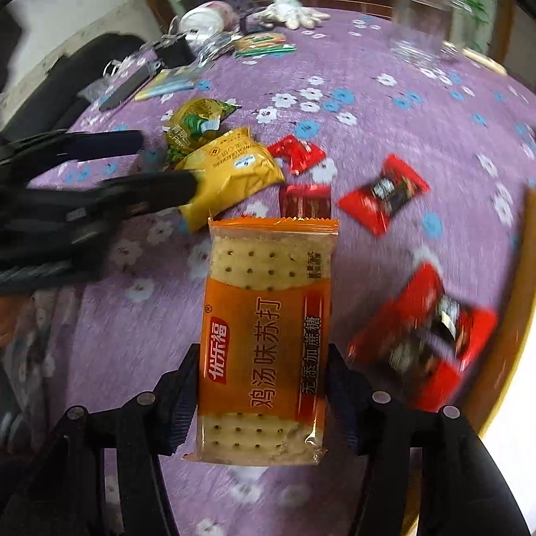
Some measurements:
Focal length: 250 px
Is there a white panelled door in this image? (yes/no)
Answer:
no
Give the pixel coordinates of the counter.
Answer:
(399,137)
